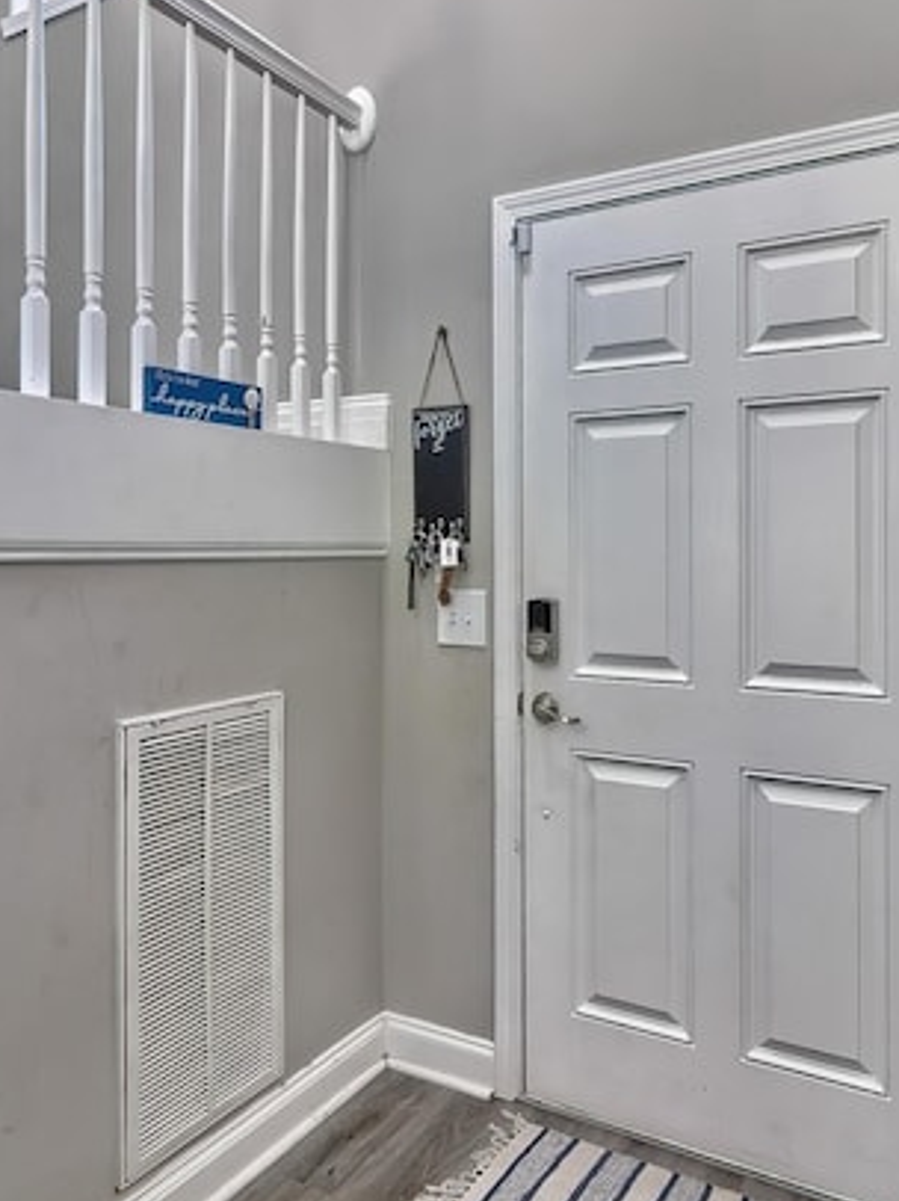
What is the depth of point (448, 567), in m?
2.141
